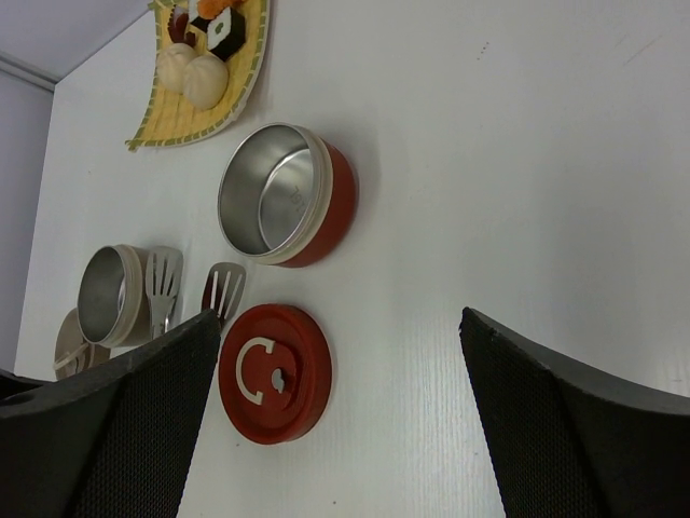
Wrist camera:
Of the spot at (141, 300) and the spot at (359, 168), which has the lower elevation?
It's the spot at (359, 168).
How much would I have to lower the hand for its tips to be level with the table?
I'd estimate 6.2 inches.
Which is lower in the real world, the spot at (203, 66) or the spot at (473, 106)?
The spot at (473, 106) is lower.
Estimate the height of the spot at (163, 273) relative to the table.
Its height is 0.6 inches.
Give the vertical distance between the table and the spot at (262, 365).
Its height is 0.6 inches.
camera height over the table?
The camera is at 11.0 inches.
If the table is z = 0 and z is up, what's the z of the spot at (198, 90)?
Its height is 1.3 inches.
